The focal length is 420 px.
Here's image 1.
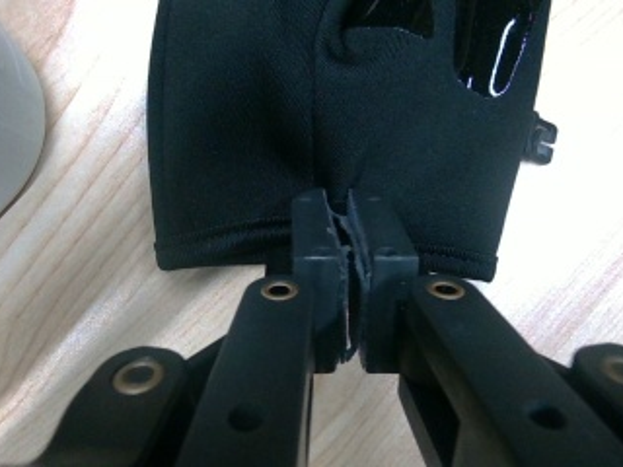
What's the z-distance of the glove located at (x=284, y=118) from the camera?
0.094 m.
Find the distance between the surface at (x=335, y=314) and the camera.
0.081 m.
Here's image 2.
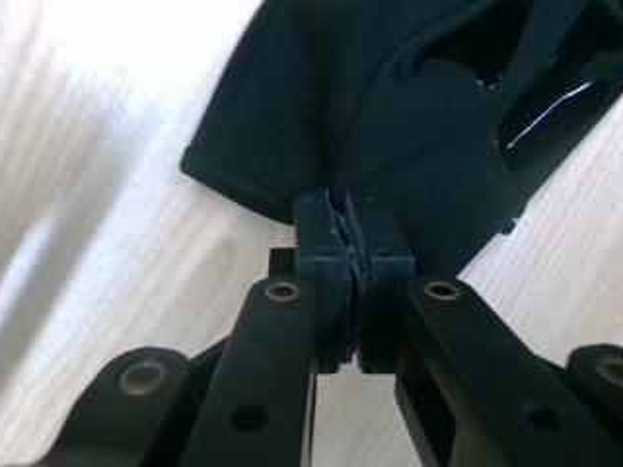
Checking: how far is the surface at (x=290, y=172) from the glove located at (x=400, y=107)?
0.033 m.
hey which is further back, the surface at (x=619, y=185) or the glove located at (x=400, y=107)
The surface at (x=619, y=185).
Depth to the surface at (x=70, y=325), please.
0.125 m.
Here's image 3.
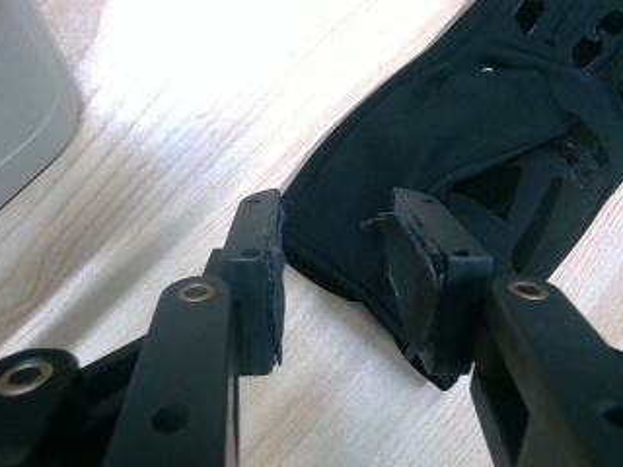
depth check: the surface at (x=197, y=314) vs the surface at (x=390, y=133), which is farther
The surface at (x=390, y=133).
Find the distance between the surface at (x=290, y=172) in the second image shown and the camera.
0.115 m.
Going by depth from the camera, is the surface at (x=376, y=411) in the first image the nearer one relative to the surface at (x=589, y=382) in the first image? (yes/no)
No.
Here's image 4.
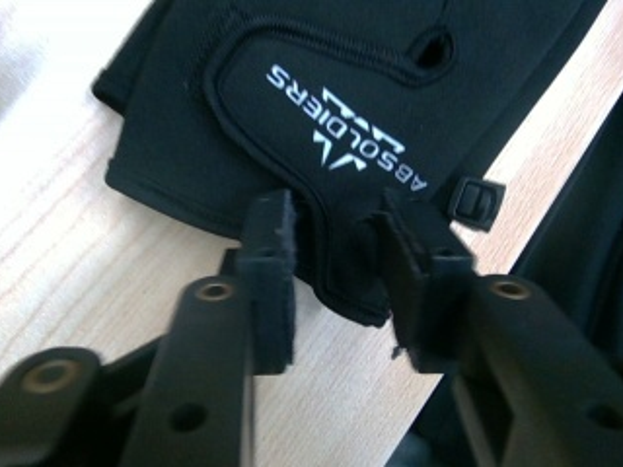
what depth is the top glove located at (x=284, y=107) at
0.107 m.
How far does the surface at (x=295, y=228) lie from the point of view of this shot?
0.099 m.
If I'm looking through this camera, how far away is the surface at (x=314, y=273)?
0.104 m.
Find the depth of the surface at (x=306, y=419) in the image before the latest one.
0.148 m.
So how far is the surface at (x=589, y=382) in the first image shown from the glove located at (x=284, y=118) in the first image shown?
0.073 m.
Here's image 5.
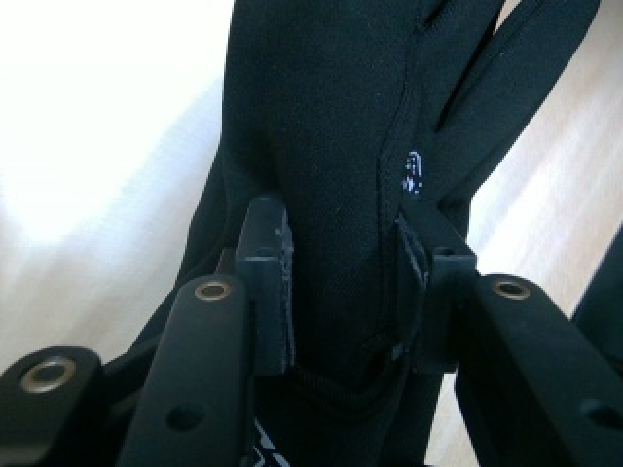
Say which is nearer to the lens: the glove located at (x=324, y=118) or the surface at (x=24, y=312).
The glove located at (x=324, y=118).
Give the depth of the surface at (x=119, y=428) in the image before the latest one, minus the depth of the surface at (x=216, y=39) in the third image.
-0.102 m.
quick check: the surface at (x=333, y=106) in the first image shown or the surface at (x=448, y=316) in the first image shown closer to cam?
The surface at (x=448, y=316) in the first image shown.
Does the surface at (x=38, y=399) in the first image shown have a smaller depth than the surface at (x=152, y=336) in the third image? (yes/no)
No.
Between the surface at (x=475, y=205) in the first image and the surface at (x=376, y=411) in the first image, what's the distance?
0.058 m.
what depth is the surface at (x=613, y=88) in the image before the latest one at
0.179 m.
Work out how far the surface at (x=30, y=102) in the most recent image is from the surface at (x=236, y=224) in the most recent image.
0.139 m.
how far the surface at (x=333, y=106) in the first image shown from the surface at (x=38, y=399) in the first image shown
0.102 m.
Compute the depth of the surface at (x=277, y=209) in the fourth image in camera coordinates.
0.093 m.
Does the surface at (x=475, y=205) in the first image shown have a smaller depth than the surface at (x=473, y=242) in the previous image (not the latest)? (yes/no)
Yes.
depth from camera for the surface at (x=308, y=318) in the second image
0.069 m.
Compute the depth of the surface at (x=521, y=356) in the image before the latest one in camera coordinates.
0.060 m.
